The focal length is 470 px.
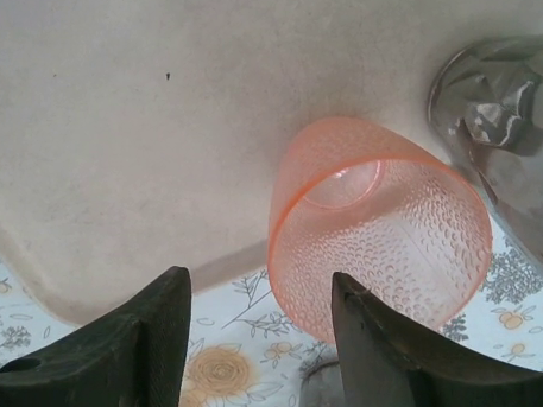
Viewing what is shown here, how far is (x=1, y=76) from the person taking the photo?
221mm

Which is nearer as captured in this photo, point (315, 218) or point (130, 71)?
point (130, 71)

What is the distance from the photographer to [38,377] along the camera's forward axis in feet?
0.197

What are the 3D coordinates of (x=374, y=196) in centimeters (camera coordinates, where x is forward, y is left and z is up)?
(24.8, -5.4, 0.4)

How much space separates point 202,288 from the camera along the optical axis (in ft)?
0.915

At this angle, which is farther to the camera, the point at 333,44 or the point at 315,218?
the point at 315,218

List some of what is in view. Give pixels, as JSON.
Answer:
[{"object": "pink glass", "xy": [379, 237]}]

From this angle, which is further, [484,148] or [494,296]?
[494,296]

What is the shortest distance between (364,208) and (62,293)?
18.4 cm

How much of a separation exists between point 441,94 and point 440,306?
0.102m

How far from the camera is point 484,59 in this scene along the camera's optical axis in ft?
0.632

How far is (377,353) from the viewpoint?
3.41 inches

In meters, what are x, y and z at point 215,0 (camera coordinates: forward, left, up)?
(0.213, 0.025, 0.092)

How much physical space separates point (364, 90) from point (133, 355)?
186 mm

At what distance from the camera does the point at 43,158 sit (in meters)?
0.239

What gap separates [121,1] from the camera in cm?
21.1

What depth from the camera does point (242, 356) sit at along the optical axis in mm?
304

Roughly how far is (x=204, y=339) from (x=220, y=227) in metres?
0.085
